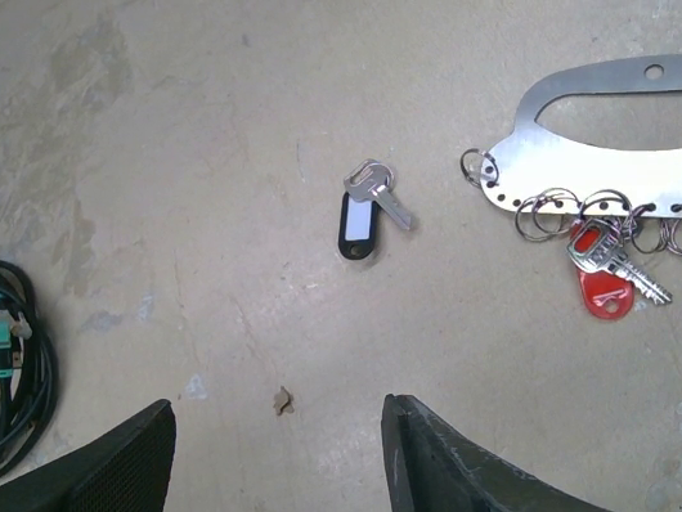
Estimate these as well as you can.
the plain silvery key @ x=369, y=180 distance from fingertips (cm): 20
